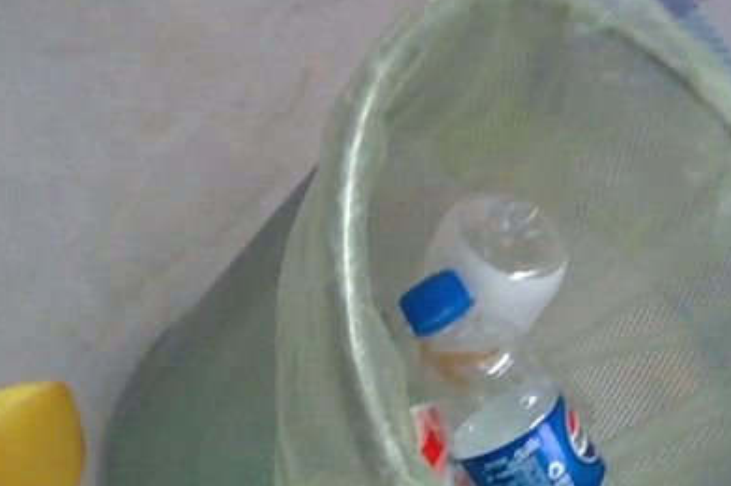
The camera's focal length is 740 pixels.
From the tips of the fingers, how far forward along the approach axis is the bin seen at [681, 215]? Approximately 230 millimeters.
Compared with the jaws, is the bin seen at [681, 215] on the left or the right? Right.
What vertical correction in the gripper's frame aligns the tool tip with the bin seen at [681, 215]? 111 millimeters down.
